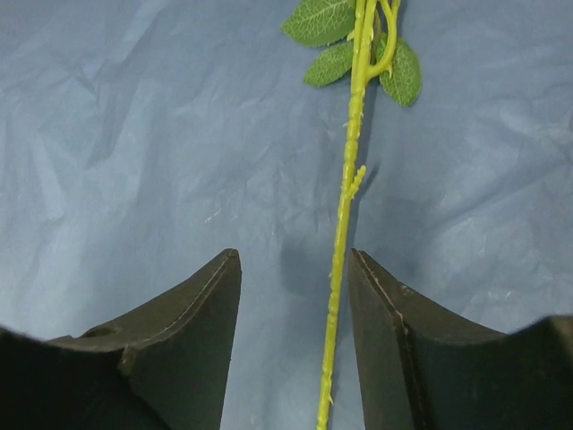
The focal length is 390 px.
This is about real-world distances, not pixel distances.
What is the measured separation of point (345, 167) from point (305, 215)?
3.0cm

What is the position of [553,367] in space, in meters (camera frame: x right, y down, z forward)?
(0.024, 0.014, 0.034)

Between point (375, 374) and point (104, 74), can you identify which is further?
point (104, 74)

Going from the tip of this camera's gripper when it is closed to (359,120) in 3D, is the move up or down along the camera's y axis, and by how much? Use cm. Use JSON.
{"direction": "up", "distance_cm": 5.7}

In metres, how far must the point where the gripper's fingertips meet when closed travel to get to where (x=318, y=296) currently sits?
0.038

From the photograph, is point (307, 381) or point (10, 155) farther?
point (10, 155)

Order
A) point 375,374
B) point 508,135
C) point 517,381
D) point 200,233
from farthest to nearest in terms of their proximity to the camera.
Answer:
point 200,233 → point 508,135 → point 375,374 → point 517,381

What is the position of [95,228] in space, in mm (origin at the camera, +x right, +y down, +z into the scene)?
(-107, 8, 216)

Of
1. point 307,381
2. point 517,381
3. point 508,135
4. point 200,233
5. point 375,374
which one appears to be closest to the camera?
point 517,381

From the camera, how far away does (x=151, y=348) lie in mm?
62

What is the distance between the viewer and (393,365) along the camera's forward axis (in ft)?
0.252

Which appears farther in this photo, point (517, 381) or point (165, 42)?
point (165, 42)

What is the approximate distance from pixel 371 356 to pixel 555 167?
11.0cm

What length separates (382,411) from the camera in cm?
8.8

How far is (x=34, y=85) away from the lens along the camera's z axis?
232 millimetres

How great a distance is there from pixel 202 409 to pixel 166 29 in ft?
0.653

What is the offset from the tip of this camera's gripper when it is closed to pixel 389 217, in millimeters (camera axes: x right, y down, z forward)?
(48, -16, 17)

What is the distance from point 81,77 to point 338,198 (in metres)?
0.171

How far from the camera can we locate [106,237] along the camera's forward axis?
0.214m

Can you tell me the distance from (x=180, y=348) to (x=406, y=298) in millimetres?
53

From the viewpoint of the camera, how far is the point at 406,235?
0.539ft

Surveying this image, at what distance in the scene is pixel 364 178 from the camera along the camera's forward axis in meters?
0.171

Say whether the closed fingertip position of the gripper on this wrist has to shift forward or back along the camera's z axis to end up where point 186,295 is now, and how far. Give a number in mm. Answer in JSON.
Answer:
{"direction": "back", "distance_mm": 51}

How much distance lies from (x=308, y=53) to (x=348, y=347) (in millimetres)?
139

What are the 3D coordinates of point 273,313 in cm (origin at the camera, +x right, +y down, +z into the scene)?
(-0.6, 4.7, 18.3)

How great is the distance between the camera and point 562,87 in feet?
0.483

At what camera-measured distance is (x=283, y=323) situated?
181 millimetres
